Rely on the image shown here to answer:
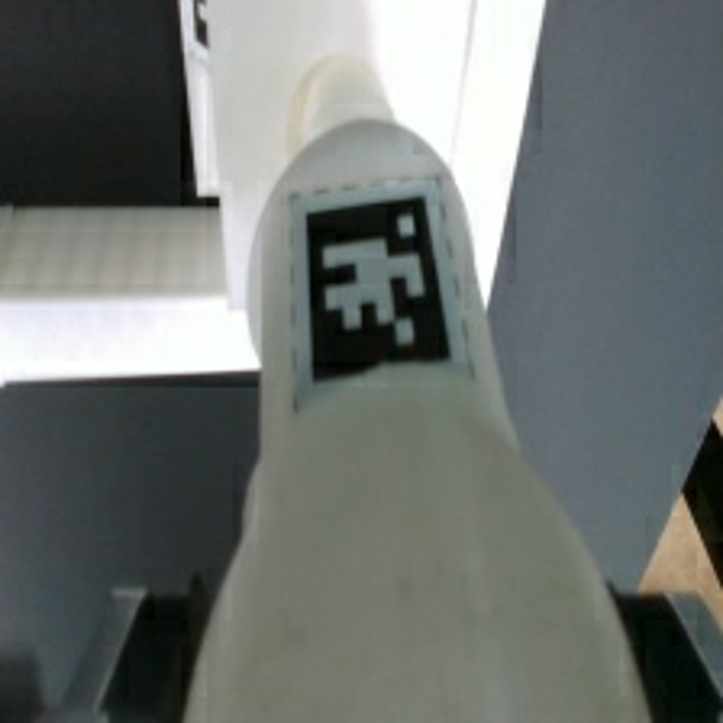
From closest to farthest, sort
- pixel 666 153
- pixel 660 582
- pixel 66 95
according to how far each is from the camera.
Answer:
pixel 66 95
pixel 666 153
pixel 660 582

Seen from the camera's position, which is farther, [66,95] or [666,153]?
[666,153]

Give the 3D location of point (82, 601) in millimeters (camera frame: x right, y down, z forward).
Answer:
(-153, 75, 276)

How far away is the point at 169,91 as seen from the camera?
0.174 metres

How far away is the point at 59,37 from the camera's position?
0.532 ft

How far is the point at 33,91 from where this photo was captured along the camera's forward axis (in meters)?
0.168

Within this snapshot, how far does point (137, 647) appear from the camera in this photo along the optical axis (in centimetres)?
8.6

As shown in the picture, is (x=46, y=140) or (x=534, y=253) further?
(x=534, y=253)

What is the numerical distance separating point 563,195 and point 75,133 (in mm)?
186

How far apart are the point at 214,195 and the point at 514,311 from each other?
13.6 centimetres

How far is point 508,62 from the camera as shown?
154 mm

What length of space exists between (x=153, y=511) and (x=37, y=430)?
5.5cm

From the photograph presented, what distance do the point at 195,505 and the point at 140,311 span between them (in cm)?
10.3

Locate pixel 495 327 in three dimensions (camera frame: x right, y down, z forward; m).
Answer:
(0.060, -0.007, 0.239)

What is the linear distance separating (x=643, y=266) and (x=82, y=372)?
0.236 metres

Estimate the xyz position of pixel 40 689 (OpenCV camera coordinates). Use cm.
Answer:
(-19.5, 11.2, 30.4)

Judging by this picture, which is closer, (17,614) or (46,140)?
(46,140)

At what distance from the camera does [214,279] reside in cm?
17.5

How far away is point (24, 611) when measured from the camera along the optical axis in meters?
0.273

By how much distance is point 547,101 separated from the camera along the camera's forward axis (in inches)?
7.71

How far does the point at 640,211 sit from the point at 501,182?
91mm

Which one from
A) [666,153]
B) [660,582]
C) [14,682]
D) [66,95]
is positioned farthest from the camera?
[660,582]

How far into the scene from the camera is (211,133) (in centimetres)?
17.0
